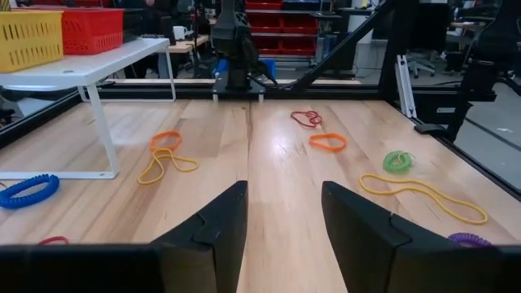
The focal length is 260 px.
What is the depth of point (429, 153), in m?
0.420
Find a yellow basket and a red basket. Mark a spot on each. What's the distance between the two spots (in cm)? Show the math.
Yellow basket: pixel (31, 41), depth ≈ 28.8 cm
Red basket: pixel (297, 45), depth ≈ 370.8 cm
Offset across the image ≈ 152.7 cm
Depth offset = 370.8 − 28.8 = 342.0 cm
Distance = √(offset across the image² + depth offset²) = √(152.7² + 342.0²) = 374.5 cm
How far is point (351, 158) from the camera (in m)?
0.404
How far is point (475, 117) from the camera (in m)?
2.716
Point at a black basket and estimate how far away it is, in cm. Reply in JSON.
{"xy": [133, 15], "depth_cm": 48.1}
